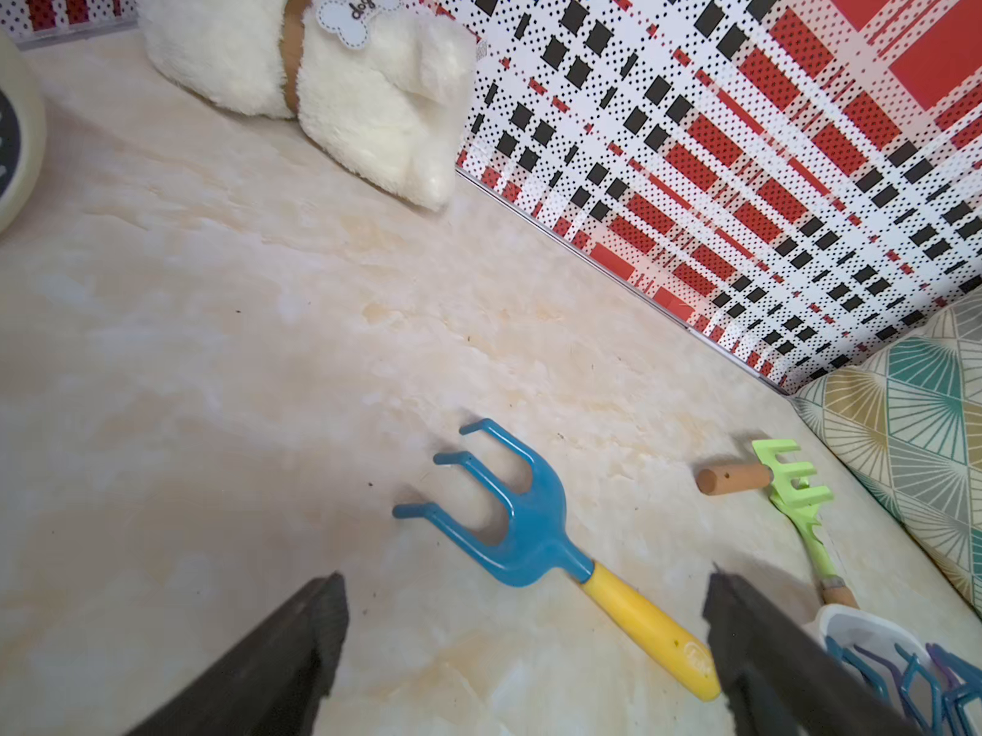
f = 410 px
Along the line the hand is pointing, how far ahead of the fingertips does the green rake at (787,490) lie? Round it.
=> about 10in
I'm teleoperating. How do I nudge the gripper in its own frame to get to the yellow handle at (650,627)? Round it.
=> right: 3in, down: 6in, forward: 3in
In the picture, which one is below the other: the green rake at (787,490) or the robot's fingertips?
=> the robot's fingertips
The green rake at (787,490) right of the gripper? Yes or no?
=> yes
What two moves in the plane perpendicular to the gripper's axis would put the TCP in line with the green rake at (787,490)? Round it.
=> right: 10in, down: 8in
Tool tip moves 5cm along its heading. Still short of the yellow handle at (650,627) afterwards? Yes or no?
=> yes
